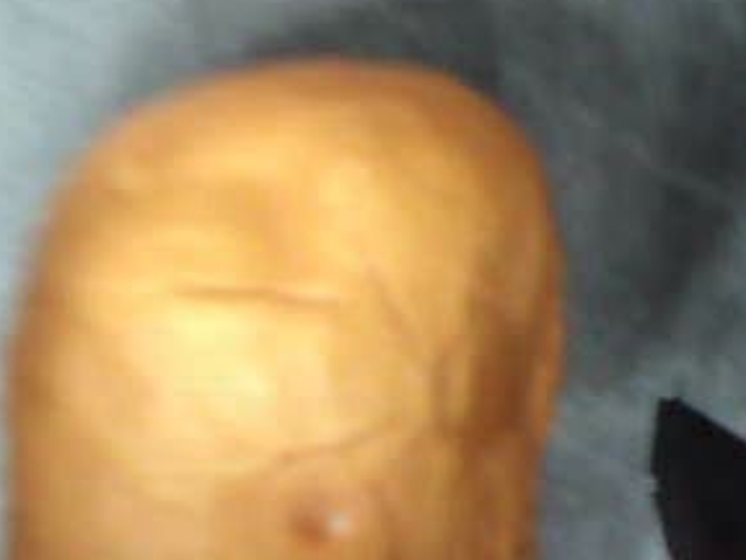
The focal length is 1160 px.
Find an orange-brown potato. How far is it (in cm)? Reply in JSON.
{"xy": [286, 348], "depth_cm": 8.5}
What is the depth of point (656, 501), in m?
0.120
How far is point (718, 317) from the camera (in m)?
0.126
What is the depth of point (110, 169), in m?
0.099
